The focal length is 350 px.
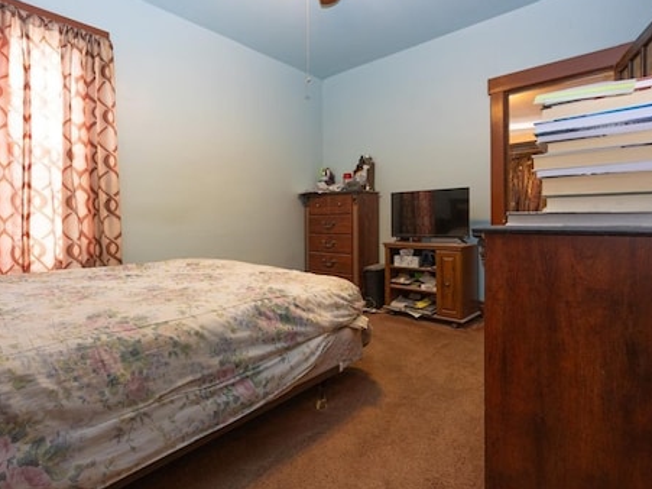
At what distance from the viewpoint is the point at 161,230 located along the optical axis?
279 cm

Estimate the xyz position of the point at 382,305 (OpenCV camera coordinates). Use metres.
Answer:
(0.52, 0.57, 3.51)

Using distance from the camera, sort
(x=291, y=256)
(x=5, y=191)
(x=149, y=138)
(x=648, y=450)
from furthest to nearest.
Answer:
(x=291, y=256)
(x=149, y=138)
(x=5, y=191)
(x=648, y=450)

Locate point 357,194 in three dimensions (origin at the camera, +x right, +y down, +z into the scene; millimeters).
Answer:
(291, -511, 3510)

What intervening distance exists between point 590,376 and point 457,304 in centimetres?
229

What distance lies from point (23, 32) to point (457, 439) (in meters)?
3.18

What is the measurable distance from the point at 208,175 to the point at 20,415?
2.59 metres

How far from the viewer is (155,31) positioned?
2.60 metres

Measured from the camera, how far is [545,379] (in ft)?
2.50

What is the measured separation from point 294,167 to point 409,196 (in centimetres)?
135

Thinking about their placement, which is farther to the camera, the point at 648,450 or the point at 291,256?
the point at 291,256

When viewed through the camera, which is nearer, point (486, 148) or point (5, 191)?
point (5, 191)

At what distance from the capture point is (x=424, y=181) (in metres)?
3.52

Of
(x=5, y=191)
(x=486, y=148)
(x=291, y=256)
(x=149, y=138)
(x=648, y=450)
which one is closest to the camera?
(x=648, y=450)

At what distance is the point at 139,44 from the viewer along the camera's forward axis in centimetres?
252

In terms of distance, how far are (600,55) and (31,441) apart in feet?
12.2

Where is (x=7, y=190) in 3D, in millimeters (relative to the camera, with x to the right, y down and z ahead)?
(-1884, -323, 1878)

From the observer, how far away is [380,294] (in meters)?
3.55

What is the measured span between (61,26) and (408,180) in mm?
3091

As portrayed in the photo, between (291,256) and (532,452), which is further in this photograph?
(291,256)

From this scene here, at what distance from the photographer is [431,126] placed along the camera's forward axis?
344cm

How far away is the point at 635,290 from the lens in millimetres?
679

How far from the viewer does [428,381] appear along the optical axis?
202 centimetres
